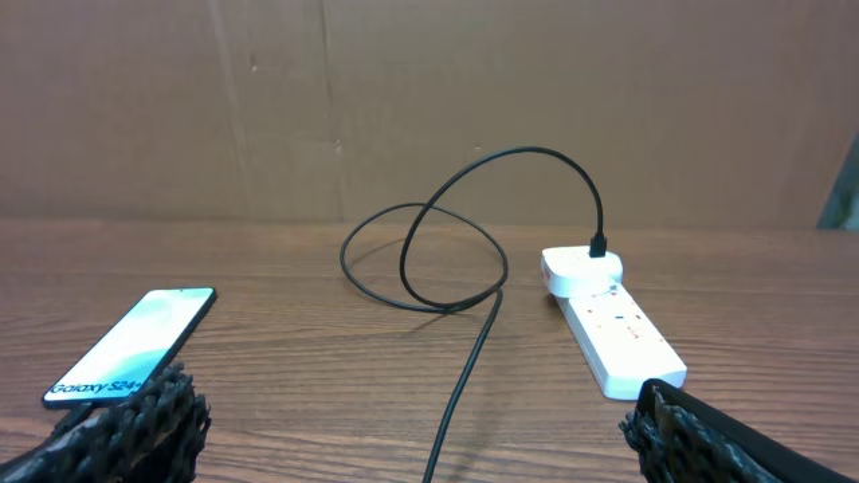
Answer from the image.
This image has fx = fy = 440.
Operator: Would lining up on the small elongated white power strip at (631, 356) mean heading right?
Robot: yes
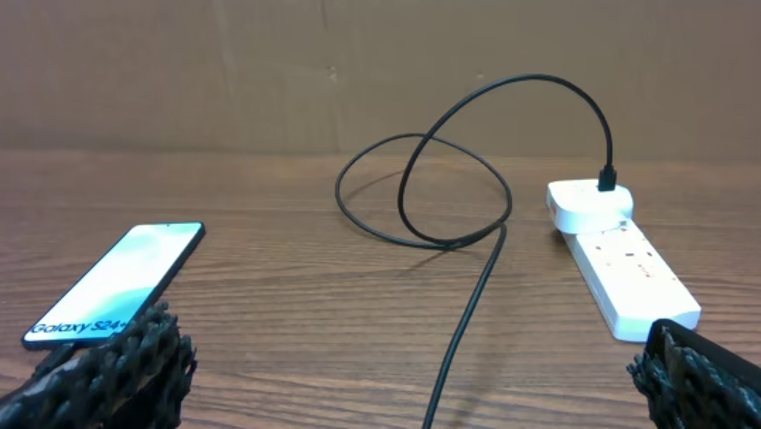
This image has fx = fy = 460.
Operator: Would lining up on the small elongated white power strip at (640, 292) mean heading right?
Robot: yes
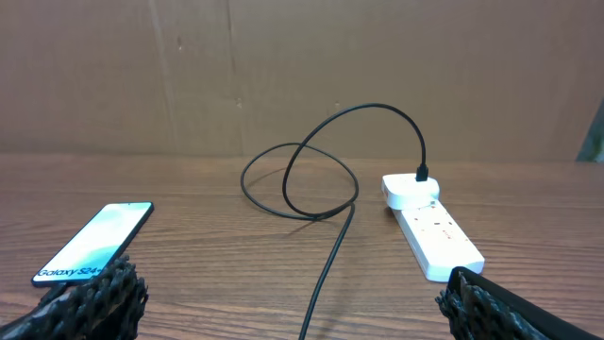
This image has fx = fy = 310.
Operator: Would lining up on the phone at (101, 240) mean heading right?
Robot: no
